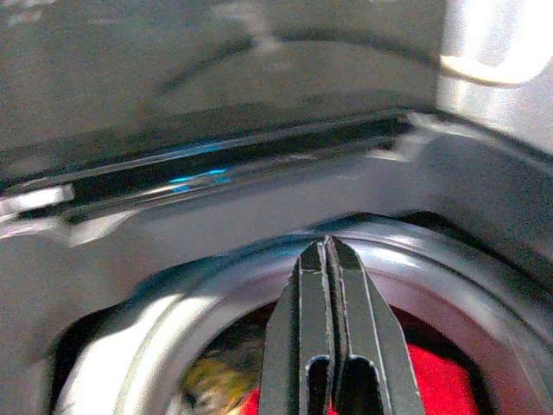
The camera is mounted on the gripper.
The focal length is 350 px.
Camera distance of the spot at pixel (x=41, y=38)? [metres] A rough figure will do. Around 0.21 m.
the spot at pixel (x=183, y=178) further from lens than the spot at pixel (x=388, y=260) No.
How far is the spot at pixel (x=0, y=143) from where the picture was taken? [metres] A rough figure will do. Around 0.23 m.
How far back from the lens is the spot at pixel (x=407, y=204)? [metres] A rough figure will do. Around 0.37 m.
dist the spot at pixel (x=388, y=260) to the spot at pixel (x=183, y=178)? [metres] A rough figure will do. Around 0.26 m.
